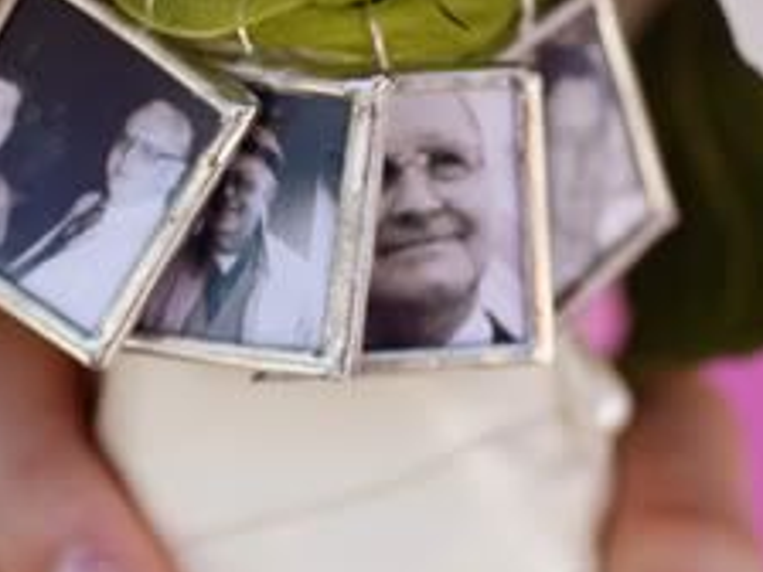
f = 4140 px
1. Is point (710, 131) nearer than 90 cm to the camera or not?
Yes
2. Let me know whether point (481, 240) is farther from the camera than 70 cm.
No
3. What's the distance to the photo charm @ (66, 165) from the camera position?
Maybe 36.7 cm.
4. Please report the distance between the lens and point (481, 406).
The depth is 40.3 cm.
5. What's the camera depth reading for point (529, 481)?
Depth: 40.4 cm.
